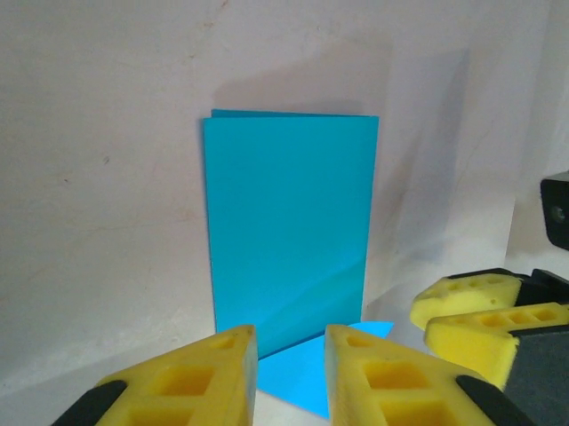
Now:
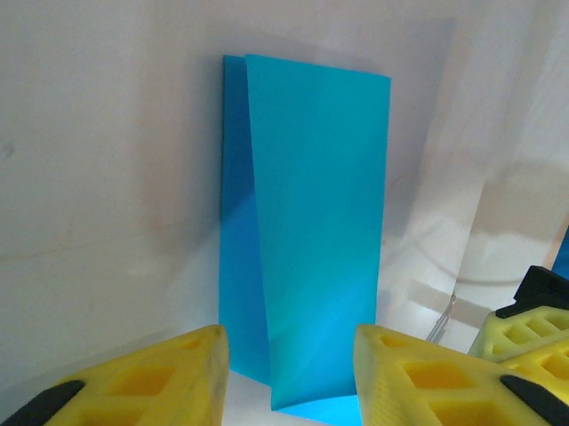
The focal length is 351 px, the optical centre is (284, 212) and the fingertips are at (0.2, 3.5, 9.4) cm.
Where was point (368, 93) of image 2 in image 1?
[353, 132]
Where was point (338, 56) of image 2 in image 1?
[329, 100]
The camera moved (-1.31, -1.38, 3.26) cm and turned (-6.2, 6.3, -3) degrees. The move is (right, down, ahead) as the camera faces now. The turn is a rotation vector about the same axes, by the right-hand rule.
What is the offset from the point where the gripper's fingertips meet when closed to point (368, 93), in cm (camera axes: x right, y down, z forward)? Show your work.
Match in image 1: (353, 132)
Lens distortion: small
Corrected for the turn = (353, 132) rotated by (6.2, -6.3, 3) degrees = (320, 95)
Shift in x = 320 - 368 = -48 px
Pixels from centre = 320 - 284 = 36 px
Depth = (focal length * move right - pixels from centre * move ahead) / shift = (351 * (-1.31) - 36 * 3.26) / (-48) = (-459.81 - 117.36) / (-48) = -577.17 / (-48) = 12.0 cm
Right of the camera = (x - centre x) * depth / focal length = (368 - 284) * 12.0 / 351 = 2.9 cm
Down from the camera = (y - centre y) * depth / focal length = (93 - 212) * 12.0 / 351 = -4.1 cm
From the fingertips = (right, down, depth) - fingertips = (2.9, -4.1, 12.0) - (0.2, 3.5, 9.4) = (2.7, -7.6, 2.6) cm
Between the fingers? no
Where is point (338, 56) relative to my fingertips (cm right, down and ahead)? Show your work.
Match in image 1: (329, 100)
Lens distortion: small
Corrected for the turn = (329, 100) rotated by (6.2, -6.3, 3) degrees = (298, 59)
Shift in x = 298 - 338 = -40 px
Pixels from centre = 298 - 284 = 14 px
Depth = (focal length * move right - pixels from centre * move ahead) / shift = (351 * (-1.31) - 14 * 3.26) / (-40) = (-459.81 - 45.64) / (-40) = -505.45 / (-40) = 12.6 cm
Right of the camera = (x - centre x) * depth / focal length = (338 - 284) * 12.6 / 351 = 1.9 cm
Down from the camera = (y - centre y) * depth / focal length = (56 - 212) * 12.6 / 351 = -5.6 cm
From the fingertips = (right, down, depth) - fingertips = (1.9, -5.6, 12.6) - (0.2, 3.5, 9.4) = (1.7, -9.1, 3.2) cm
Between the fingers? no
